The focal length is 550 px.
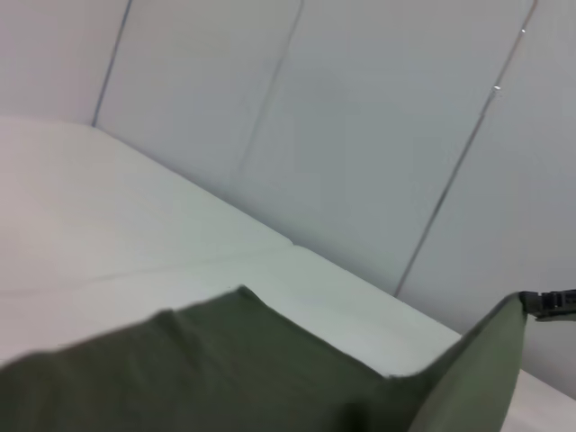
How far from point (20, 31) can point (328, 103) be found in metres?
0.595

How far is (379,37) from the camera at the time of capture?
994 mm

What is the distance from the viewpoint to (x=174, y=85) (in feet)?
3.907

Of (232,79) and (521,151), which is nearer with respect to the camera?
(521,151)

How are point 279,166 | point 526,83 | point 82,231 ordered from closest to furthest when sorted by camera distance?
point 82,231, point 526,83, point 279,166

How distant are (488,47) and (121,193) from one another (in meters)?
0.653

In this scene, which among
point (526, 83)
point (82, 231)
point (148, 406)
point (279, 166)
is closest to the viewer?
point (148, 406)

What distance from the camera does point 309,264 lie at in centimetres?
95.0

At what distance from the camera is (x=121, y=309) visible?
1.829ft

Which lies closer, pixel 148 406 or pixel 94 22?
pixel 148 406

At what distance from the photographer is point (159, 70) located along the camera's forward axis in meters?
1.203

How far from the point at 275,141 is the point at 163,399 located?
734 mm

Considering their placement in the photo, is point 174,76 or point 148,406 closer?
point 148,406

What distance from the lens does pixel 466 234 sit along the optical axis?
0.946 metres

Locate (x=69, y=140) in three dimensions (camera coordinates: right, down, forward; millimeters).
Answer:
(-416, -155, 1081)

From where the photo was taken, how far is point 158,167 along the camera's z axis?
46.19 inches

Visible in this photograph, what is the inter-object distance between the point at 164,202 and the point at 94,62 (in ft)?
1.491

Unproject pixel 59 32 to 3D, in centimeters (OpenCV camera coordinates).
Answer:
(-44.6, -37.6, 111.0)

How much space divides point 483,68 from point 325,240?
410 millimetres

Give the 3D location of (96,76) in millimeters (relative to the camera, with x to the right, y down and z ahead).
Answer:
(-413, -321, 1230)

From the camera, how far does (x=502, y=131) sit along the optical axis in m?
0.912

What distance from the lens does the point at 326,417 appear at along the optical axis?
0.503 meters

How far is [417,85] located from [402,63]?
4.9cm
